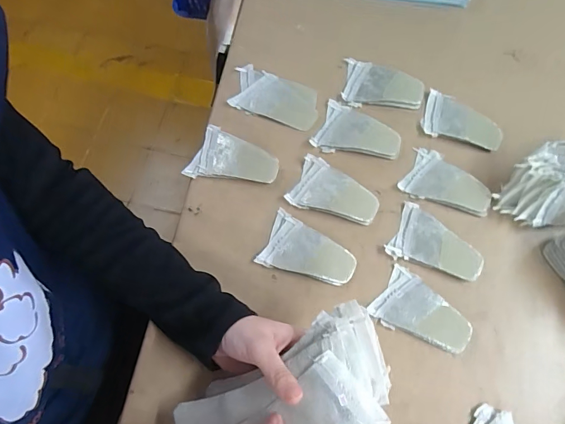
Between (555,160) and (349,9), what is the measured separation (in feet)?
1.038

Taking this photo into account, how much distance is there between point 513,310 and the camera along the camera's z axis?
392 millimetres

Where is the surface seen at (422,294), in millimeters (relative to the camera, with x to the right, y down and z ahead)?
(144, 85, 395)

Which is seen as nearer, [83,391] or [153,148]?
[83,391]

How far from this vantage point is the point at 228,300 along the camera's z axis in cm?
35.1

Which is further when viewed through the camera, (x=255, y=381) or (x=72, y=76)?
(x=72, y=76)

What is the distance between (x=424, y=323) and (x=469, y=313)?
0.053m

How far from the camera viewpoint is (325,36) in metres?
0.518

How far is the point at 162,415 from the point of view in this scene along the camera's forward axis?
36.1cm

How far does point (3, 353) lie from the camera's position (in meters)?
0.298

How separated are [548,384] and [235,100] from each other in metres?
0.449

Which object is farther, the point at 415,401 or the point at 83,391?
the point at 83,391

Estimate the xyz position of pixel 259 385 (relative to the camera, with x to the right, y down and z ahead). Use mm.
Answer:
(-19, 142, 313)

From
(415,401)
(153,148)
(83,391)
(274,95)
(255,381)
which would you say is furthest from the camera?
(153,148)

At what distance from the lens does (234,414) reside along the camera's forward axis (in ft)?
1.024

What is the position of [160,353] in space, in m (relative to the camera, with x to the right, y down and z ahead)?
(-0.120, 0.140, 0.381)

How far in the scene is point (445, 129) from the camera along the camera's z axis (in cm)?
46.0

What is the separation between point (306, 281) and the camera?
40.6 cm

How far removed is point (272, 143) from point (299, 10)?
19.9 cm

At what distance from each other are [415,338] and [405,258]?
8.2cm

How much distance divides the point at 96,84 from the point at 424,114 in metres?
1.223

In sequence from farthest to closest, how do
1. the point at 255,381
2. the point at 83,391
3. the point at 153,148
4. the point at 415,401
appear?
the point at 153,148
the point at 83,391
the point at 415,401
the point at 255,381

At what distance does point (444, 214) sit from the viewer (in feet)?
1.410
